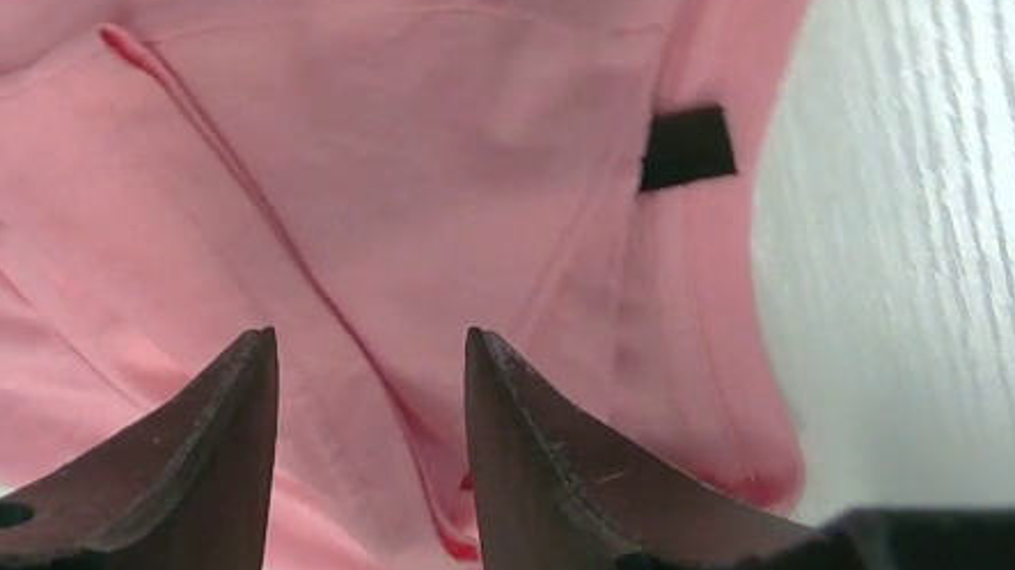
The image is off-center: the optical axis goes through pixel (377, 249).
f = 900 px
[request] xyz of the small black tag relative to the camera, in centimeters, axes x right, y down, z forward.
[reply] (6.7, -2.2, 19.2)
